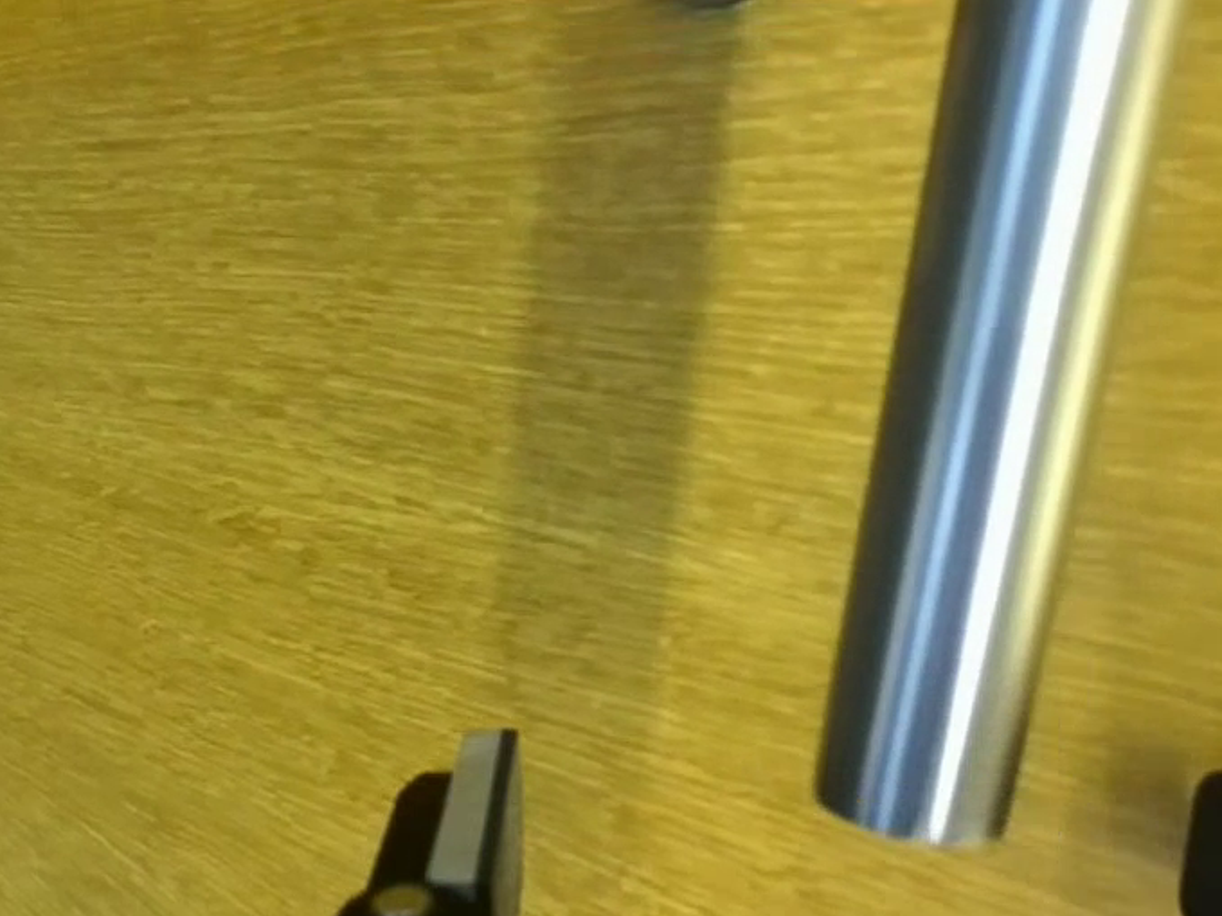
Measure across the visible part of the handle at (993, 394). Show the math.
Real size ~ 1.7 cm
Edges: (890, 374), (1086, 413)
Size in the image = sqrt((1086 - 890)**2 + (413 - 374)**2) = 200 px
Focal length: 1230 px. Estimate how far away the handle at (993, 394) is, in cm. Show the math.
Depth = focal length * real size / size in the image = 1230 * 1.7 / 200 = 10.5 cm
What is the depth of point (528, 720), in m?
0.23
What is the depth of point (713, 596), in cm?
19.8
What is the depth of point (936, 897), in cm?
17.5
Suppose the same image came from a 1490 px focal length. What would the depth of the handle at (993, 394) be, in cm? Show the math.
Depth = focal length * real size / size in the image = 1490 * 1.7 / 200 = 12.7 cm
